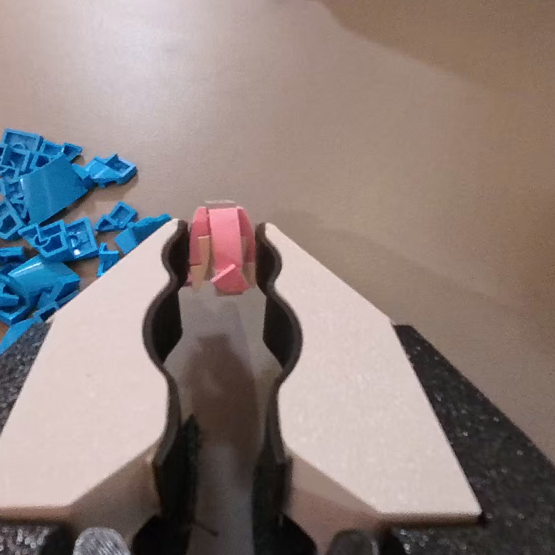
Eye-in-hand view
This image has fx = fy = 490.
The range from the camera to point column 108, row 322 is 9.1 cm.
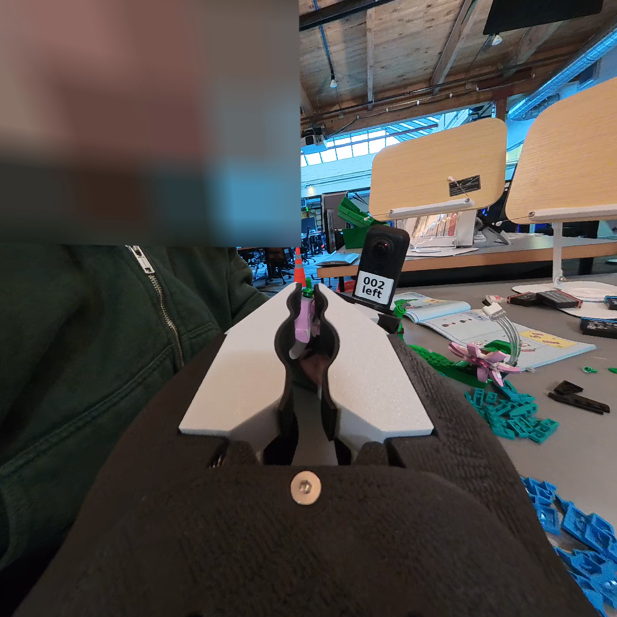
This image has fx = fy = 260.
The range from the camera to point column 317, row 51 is 385.3 cm.
